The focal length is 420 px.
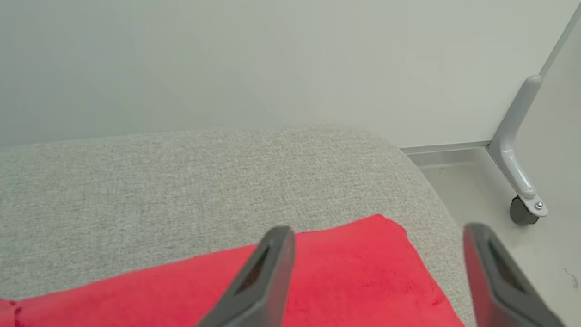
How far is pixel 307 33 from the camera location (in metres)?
0.61

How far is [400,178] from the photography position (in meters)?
0.36

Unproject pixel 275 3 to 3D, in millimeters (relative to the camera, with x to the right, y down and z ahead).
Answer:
(-17, -204, 576)

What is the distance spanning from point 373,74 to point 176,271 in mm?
552

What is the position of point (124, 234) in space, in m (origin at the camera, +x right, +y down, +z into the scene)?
(-0.100, 0.044, 0.276)

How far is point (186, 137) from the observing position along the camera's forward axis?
1.174 feet

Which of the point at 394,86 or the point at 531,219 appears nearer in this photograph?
the point at 394,86

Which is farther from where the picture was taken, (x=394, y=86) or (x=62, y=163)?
(x=394, y=86)

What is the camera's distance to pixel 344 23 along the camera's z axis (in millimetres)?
615

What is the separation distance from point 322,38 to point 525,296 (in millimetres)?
585

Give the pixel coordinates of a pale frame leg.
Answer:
(507, 140)

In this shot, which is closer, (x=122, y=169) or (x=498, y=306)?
(x=498, y=306)

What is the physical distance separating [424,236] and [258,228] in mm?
122

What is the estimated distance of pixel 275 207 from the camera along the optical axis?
0.30m

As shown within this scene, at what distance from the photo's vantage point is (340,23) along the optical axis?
61.4 cm

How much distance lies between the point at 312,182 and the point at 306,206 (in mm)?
30

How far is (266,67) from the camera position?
2.083 ft

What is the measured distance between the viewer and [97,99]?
611 mm
